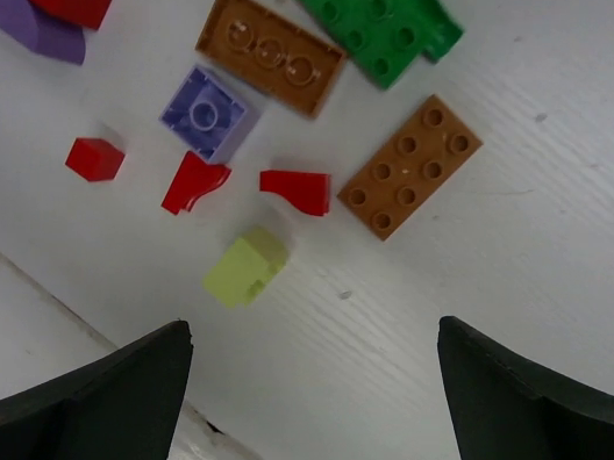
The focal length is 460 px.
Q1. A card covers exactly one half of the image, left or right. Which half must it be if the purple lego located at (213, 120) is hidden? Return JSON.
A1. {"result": "left"}

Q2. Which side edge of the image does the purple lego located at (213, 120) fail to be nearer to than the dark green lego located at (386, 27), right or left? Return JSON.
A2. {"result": "right"}

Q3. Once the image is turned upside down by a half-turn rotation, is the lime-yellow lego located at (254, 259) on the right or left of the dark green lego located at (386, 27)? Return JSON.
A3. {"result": "right"}

